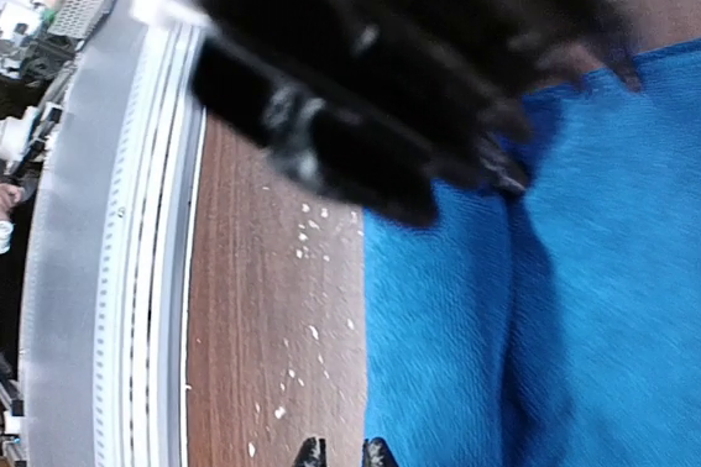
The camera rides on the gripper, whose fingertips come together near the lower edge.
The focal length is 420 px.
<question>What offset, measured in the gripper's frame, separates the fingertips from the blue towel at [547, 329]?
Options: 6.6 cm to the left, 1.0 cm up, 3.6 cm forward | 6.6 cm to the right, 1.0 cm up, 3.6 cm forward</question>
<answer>6.6 cm to the right, 1.0 cm up, 3.6 cm forward</answer>
